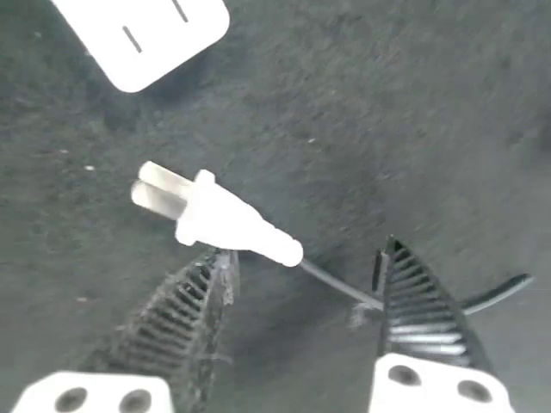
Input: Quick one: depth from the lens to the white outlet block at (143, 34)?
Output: 87 mm
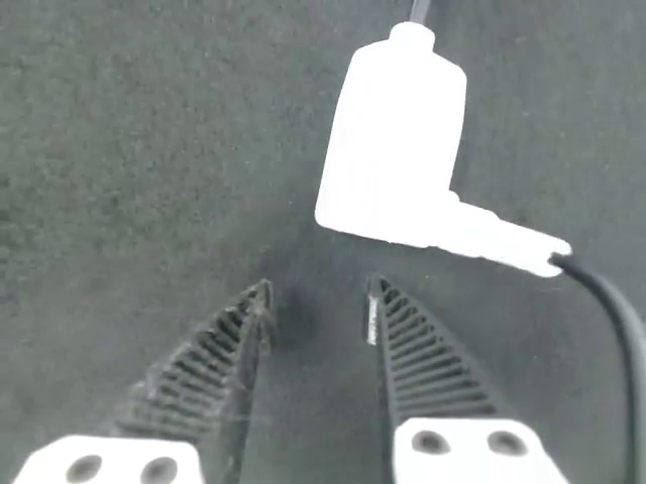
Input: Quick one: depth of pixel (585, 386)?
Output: 169 mm
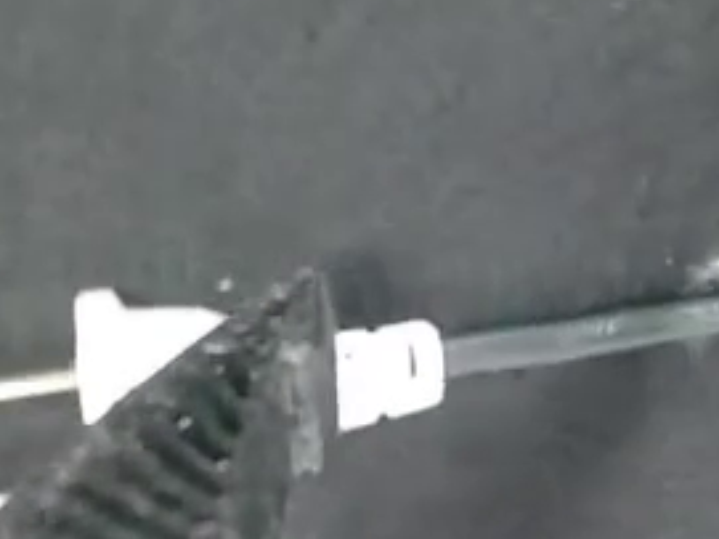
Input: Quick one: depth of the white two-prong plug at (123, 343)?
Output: 133 mm
